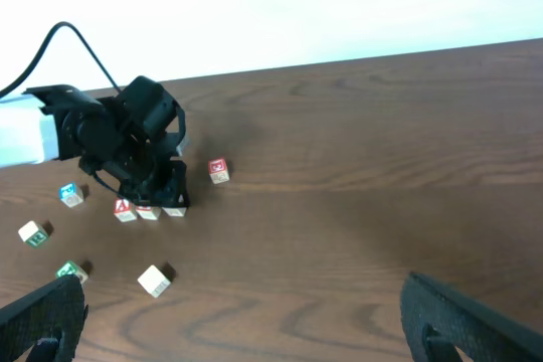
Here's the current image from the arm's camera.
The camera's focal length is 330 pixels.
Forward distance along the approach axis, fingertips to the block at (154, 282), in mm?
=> 296
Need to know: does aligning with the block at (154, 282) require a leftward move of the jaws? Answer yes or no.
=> Yes.
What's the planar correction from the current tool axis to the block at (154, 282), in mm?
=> left 123 / down 261
